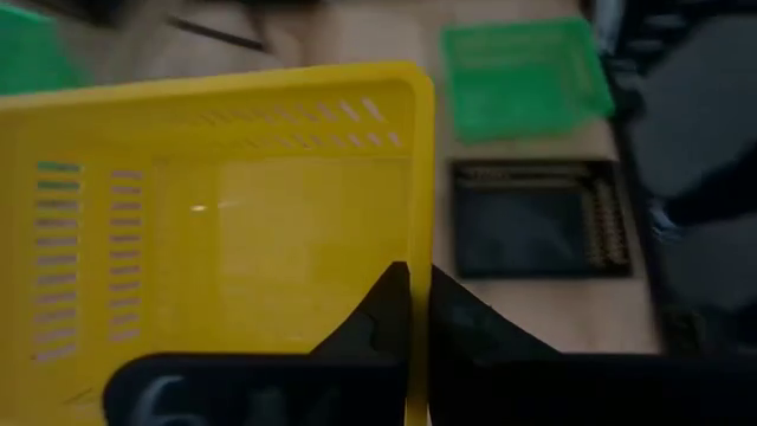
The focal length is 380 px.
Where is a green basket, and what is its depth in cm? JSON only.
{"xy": [526, 88], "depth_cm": 43.1}
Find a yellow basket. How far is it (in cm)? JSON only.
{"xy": [219, 197], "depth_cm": 17.8}
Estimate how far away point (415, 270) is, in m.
0.090
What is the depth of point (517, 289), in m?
0.370
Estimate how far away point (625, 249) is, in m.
0.376
